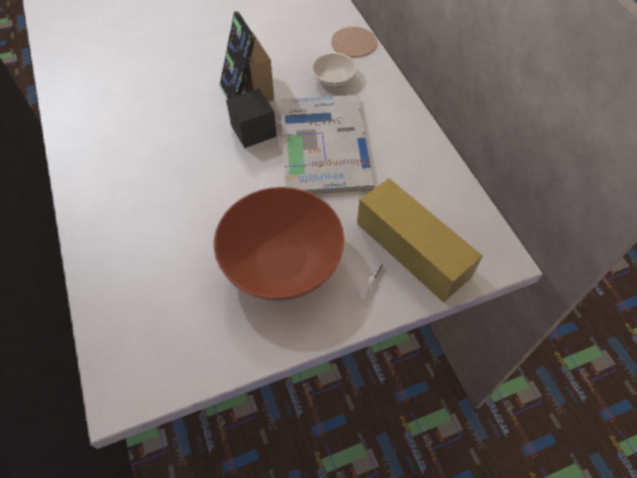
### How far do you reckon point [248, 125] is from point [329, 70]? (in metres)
0.25 m

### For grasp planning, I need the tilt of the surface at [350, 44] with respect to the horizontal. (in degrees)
0 deg

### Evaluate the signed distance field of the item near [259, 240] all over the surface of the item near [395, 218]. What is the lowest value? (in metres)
0.04 m

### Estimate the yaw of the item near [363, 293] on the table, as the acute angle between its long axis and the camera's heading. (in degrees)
31 deg

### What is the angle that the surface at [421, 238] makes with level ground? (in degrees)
0 deg

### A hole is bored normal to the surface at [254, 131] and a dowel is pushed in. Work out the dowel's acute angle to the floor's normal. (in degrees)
90 deg

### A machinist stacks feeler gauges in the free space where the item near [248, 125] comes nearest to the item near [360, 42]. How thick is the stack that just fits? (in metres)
0.23 m

